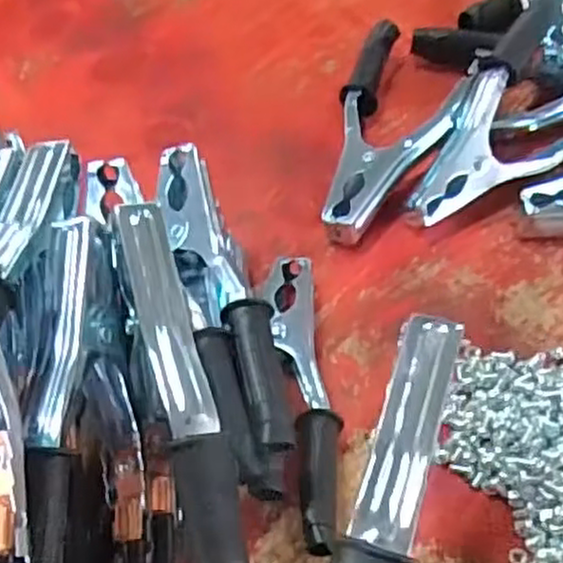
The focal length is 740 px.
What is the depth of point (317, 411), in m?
0.339
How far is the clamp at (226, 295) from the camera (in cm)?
31.0
